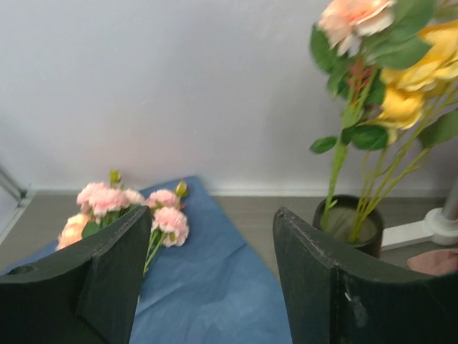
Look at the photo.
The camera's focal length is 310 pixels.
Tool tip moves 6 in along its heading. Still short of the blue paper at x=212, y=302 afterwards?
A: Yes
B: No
B
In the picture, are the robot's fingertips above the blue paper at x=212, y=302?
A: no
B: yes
B
